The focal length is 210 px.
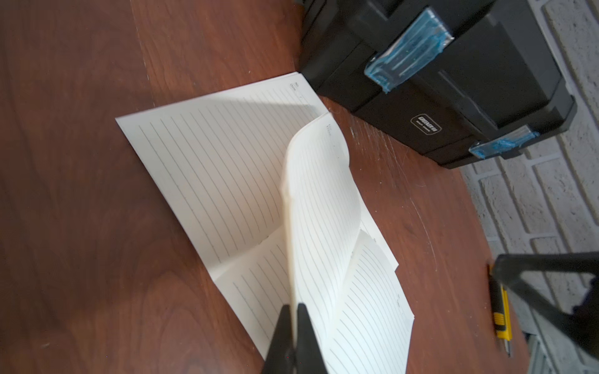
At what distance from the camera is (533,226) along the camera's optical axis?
18.05 inches

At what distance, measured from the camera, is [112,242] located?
139mm

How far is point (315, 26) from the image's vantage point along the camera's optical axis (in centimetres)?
24.9

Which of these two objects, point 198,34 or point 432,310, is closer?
point 198,34

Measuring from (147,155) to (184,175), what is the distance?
1.14 inches

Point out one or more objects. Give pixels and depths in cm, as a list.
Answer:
- open notebook (211, 168): 18.0 cm

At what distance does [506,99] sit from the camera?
0.859 ft

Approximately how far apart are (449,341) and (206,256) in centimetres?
36.6

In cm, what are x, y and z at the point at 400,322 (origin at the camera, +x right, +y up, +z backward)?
(12.7, -14.6, -25.1)

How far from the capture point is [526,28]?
203mm

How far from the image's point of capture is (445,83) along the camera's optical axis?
0.779ft

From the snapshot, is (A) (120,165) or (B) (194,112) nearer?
(A) (120,165)

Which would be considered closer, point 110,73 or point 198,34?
point 110,73

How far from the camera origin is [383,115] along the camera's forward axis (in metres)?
0.304

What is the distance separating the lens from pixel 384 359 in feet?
0.681

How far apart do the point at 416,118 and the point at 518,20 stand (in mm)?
121

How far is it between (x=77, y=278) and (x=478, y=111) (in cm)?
42.8

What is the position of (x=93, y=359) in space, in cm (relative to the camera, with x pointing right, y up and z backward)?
(-11.8, -9.1, -12.2)
